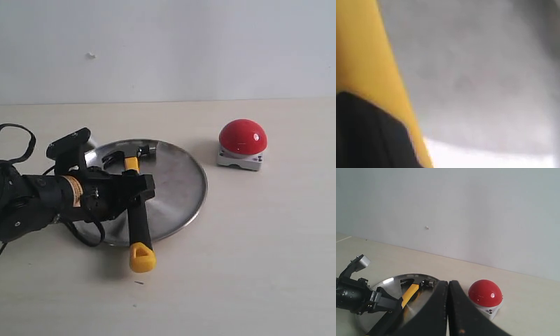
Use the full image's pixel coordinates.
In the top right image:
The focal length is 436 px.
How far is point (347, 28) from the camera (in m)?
0.147
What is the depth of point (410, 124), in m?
0.145
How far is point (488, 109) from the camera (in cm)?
19.8
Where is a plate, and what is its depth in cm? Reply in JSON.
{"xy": [516, 99], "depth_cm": 20.9}
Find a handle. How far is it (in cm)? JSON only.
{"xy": [360, 62], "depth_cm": 14.4}
